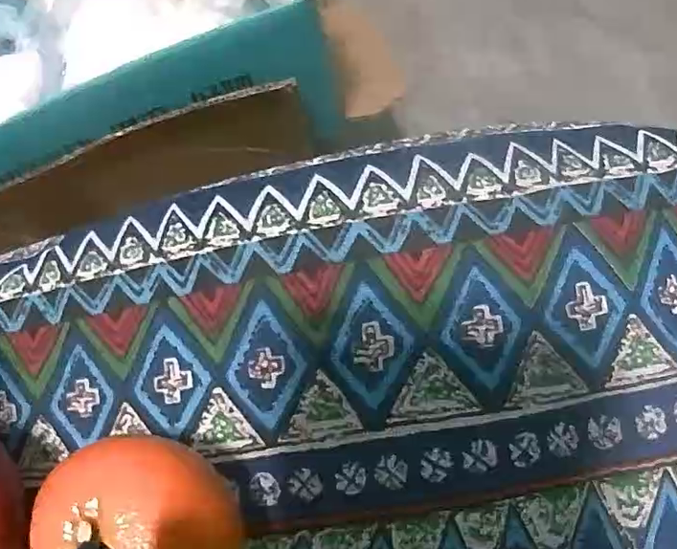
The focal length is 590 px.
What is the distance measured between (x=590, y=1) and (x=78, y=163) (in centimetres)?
87.0

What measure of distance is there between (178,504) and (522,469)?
105mm

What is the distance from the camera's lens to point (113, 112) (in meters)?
0.336

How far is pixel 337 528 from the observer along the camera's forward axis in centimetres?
17.3

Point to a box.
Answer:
(99, 101)

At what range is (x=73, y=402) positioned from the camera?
198 mm

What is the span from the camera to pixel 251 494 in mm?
181

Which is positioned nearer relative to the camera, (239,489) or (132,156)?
(239,489)

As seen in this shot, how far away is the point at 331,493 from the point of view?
0.178 meters

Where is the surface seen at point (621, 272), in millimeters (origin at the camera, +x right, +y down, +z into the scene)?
(96, -5, 185)

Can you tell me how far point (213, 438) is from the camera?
190mm

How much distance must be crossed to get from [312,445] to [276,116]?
25.5cm

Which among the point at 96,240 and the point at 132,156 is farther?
the point at 132,156

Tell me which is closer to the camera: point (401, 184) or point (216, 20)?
point (401, 184)

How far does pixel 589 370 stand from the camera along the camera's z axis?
0.179m

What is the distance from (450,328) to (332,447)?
0.179ft

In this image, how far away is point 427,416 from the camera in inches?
7.21

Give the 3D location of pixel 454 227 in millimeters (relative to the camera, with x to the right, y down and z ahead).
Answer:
(39, -17, 199)
